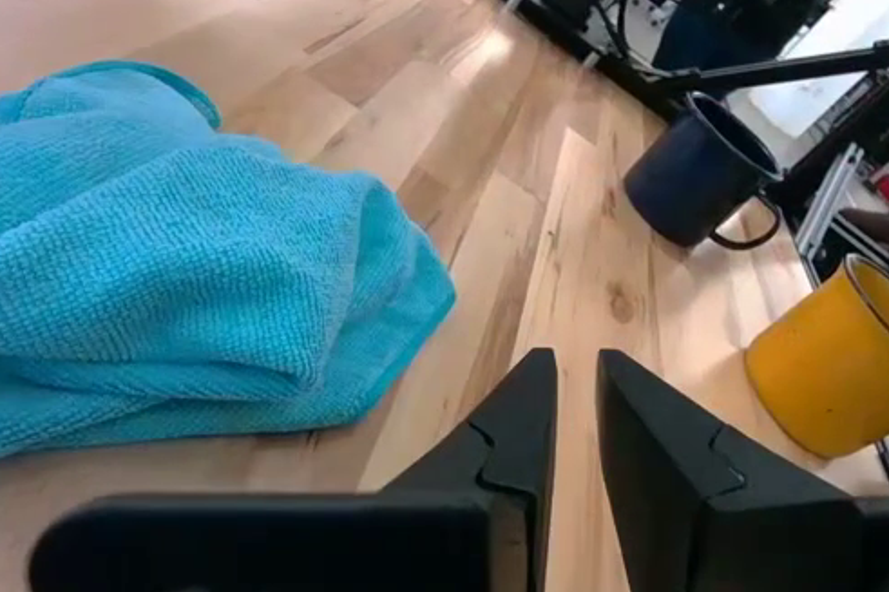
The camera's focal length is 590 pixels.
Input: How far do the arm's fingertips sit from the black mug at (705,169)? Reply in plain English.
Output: The black mug at (705,169) sits 37.3 cm from the gripper's fingertips.
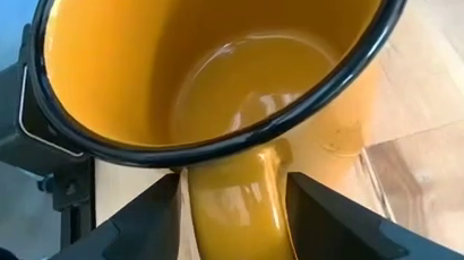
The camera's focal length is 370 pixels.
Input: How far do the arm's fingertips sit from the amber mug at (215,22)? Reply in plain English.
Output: The amber mug at (215,22) sits 7.1 cm from the gripper's fingertips.
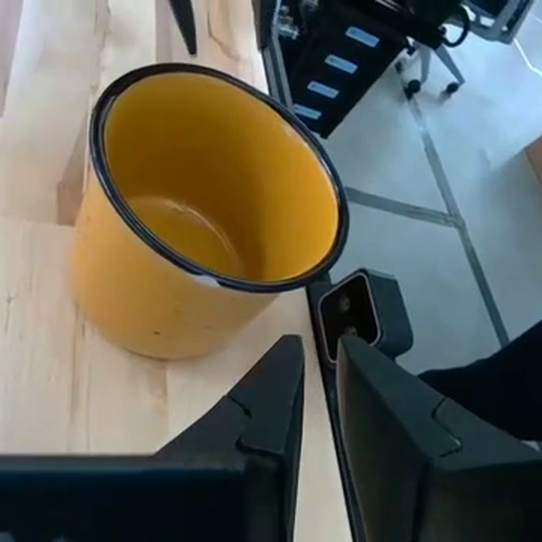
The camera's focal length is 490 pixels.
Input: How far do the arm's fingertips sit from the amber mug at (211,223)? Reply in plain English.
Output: The amber mug at (211,223) sits 18.4 cm from the gripper's fingertips.
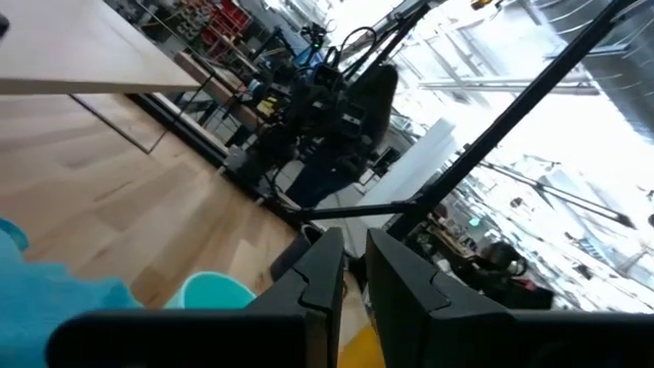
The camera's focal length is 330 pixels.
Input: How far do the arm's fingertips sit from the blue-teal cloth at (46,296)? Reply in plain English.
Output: The blue-teal cloth at (46,296) sits 20.7 cm from the gripper's fingertips.
